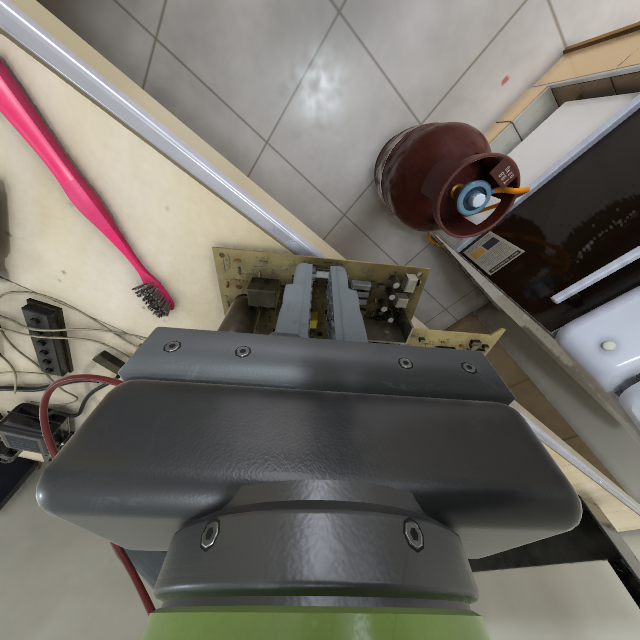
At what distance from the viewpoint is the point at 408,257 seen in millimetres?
1223

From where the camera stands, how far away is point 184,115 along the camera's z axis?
881 millimetres

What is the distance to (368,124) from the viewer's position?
2.935 feet

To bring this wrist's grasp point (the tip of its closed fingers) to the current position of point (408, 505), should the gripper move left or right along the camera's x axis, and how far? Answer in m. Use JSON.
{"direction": "right", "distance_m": 0.016}

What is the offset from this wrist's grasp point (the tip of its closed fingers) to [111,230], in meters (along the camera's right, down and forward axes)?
(-0.135, -0.029, -0.008)

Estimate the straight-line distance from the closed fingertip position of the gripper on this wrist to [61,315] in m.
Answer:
0.227

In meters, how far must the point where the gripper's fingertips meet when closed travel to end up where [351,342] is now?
0.090

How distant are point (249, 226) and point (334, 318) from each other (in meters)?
0.094

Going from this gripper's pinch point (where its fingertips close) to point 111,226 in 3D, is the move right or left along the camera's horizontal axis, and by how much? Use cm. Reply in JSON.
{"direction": "left", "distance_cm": 13.5}

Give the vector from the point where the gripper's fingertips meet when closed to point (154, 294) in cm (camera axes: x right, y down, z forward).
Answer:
(-12.7, 0.9, 1.9)

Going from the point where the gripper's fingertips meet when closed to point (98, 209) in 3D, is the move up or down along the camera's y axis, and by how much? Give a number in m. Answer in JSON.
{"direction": "up", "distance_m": 0.039}

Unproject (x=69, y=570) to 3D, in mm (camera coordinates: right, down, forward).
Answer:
(-1217, 1217, 1147)

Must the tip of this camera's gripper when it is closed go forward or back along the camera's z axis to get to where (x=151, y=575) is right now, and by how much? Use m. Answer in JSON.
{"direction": "forward", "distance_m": 0.090}

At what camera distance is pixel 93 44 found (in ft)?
2.537

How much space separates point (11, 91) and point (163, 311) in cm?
12.8

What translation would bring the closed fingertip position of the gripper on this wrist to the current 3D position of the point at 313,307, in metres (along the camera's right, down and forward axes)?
(-0.005, 0.019, 0.031)

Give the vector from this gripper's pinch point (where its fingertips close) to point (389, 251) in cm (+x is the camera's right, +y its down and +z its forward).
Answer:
(35.4, -32.0, 104.2)

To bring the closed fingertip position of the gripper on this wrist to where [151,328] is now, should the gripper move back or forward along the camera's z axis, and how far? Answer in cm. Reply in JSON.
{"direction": "forward", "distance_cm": 5.3}

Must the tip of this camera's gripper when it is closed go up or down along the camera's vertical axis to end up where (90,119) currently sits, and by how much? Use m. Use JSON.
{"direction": "up", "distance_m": 0.077}
